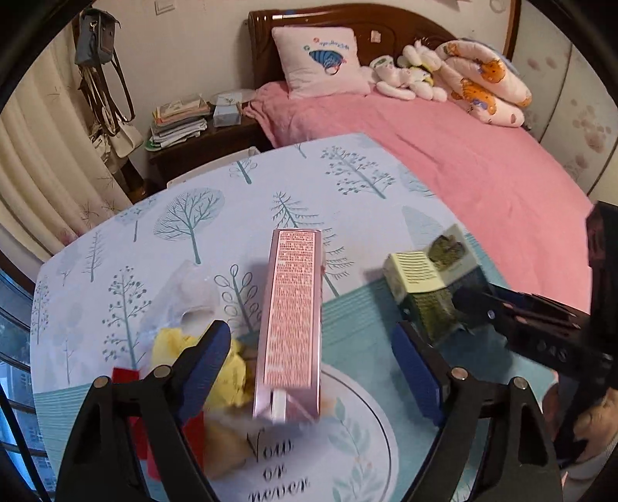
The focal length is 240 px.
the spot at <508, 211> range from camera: 18.6 inches.
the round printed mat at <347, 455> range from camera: 5.3 inches.
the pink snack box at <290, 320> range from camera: 5.6 inches.
